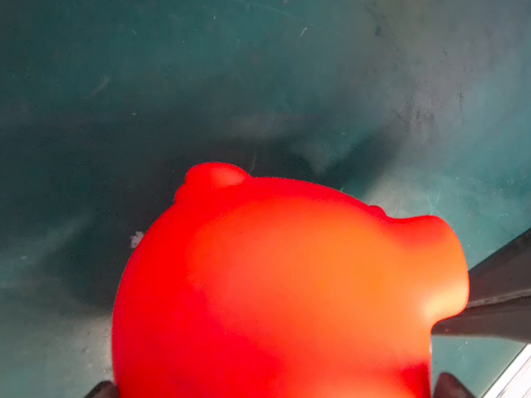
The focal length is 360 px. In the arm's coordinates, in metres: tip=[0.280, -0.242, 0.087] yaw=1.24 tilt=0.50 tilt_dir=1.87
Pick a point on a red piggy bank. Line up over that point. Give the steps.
Red piggy bank: pixel (284, 297)
Where the gripper would land: (274, 369)
Error right in the image: about 0.001 m
Error up in the image: about 0.021 m
Image right, in the arm's axes = (cos(yaw), sin(yaw)) = (cos(1.24), sin(1.24)) = (0.325, 0.946)
Image up, in the arm's axes = (-sin(yaw), cos(yaw)) = (-0.946, 0.325)
Move = error right * image right + error up * image up = 0.001 * (0.325, 0.946) + 0.021 * (-0.946, 0.325) = (-0.020, 0.008) m
Target = tip + move = (0.280, -0.242) + (-0.020, 0.008) = (0.260, -0.234) m
Distance to move = sqrt((-0.020)^2 + 0.008^2) = 0.022 m
Lined up already (within 0.02 m)? 0.022 >= 0.02, so no
